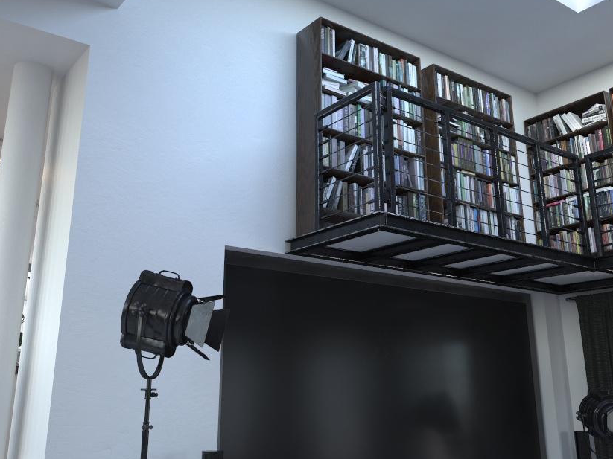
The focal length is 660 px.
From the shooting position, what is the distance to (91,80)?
3.88 meters

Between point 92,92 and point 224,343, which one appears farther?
point 224,343

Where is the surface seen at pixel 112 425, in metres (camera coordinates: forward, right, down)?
(3.59, -1.03, 1.04)

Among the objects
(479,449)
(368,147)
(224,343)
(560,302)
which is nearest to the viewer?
(224,343)

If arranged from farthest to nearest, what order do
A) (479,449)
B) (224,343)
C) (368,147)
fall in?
(479,449)
(368,147)
(224,343)

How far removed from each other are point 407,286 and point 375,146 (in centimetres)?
171

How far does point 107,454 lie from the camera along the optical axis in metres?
3.54

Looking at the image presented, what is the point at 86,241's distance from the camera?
368 cm

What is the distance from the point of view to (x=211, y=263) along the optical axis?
13.5ft

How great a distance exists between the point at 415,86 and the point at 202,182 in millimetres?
2052

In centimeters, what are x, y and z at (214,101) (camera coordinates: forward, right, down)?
(437, -62, -86)

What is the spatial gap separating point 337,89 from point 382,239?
1.13 m

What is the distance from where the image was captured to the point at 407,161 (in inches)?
201

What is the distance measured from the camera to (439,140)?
5.28m

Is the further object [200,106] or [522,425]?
[522,425]

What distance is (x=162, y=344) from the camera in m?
3.08

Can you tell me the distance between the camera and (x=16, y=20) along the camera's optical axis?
3.67 m

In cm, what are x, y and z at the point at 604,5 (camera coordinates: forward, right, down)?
(524, 241, -181)

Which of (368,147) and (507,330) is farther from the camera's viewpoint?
(507,330)

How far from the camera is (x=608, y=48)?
5.91 meters

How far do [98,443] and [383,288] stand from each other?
7.95 feet

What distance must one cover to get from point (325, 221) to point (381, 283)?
2.52 ft

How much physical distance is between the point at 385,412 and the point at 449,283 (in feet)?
4.21
